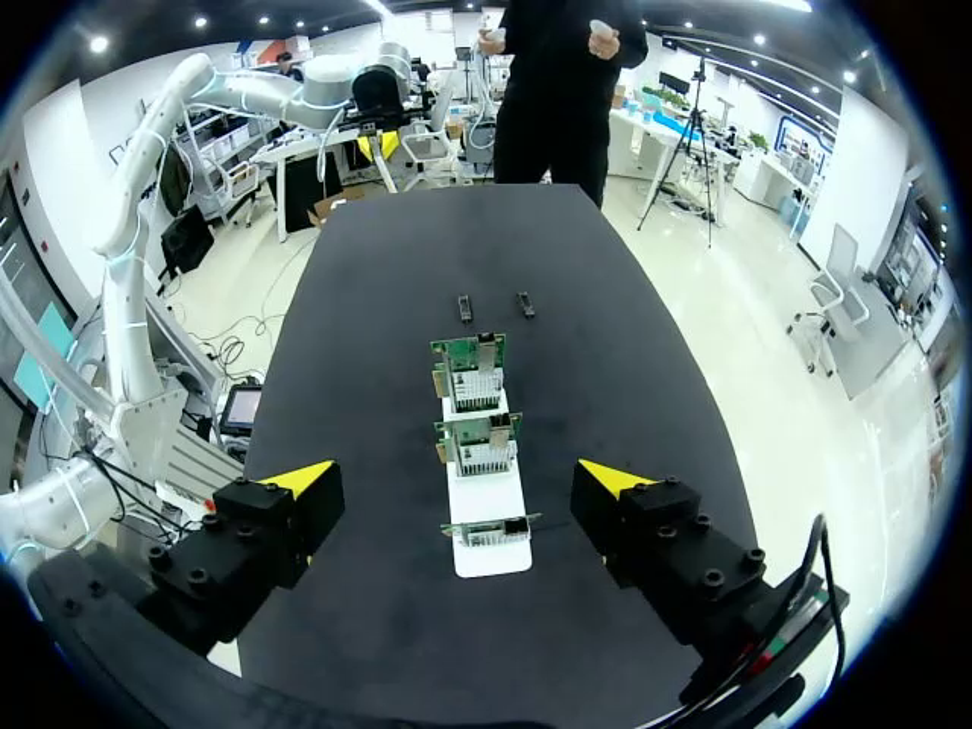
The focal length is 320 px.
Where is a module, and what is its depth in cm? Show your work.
Pixel: (480, 444)
Edges: (438, 451), (515, 441)
Apparent span = √((515 - 438)² + (451 - 441)²) = 78 px
Actual span ≈ 6.7 cm
Distance from the camera = focal length · actual span / apparent span = 320 · 6.7 / 78 = 27.5 cm
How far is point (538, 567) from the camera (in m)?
0.277
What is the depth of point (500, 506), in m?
0.319
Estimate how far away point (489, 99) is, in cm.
207.6
